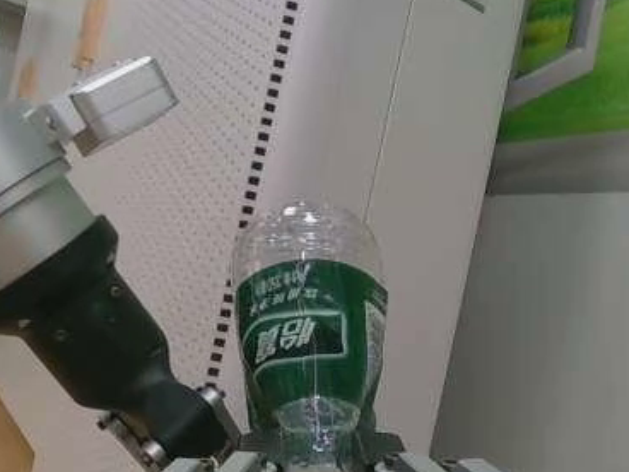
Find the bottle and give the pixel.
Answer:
(310,327)

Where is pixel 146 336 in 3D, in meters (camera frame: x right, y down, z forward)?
(-0.071, 0.042, 0.278)

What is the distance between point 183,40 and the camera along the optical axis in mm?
838

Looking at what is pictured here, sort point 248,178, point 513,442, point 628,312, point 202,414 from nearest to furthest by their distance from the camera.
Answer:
point 202,414
point 248,178
point 628,312
point 513,442

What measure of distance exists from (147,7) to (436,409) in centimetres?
69.5

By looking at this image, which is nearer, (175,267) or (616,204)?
(175,267)

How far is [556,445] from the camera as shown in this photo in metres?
0.904

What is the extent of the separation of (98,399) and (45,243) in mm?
71

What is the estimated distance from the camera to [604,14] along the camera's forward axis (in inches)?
39.82

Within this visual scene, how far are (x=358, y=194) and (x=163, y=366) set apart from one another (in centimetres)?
40.9

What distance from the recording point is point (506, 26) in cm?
77.9

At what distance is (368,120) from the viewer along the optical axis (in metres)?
0.667

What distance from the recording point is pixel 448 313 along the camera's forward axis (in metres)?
0.752

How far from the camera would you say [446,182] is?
2.415 feet

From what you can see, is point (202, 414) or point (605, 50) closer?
point (202, 414)

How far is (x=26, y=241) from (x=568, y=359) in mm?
836

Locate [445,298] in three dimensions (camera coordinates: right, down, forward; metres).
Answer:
(0.144, 0.070, 0.745)

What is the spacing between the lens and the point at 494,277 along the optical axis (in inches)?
41.89
